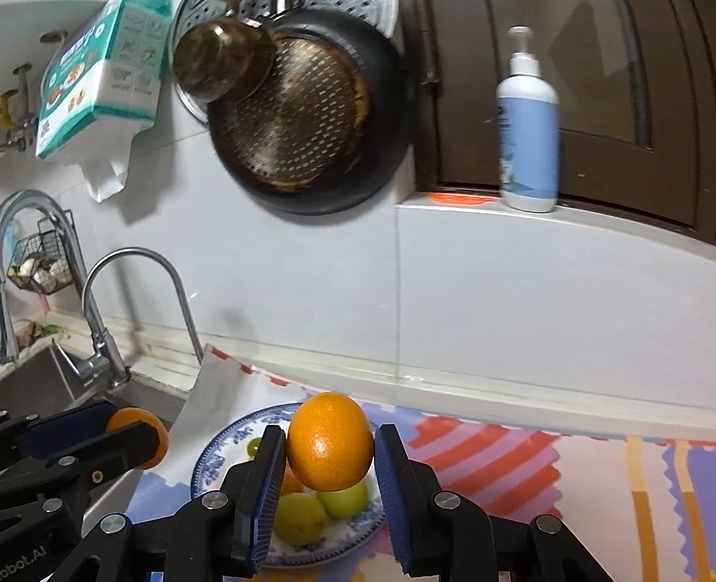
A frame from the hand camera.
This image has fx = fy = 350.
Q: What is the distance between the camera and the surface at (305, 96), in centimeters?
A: About 27.5 cm.
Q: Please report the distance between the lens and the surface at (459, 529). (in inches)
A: Roughly 2.4 in.
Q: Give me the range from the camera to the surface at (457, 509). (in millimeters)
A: Approximately 68 mm.
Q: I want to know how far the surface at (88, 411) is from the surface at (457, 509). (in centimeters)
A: Around 17.0 cm.
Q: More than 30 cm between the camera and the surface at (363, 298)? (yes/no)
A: yes
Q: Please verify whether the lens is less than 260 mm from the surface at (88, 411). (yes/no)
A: yes
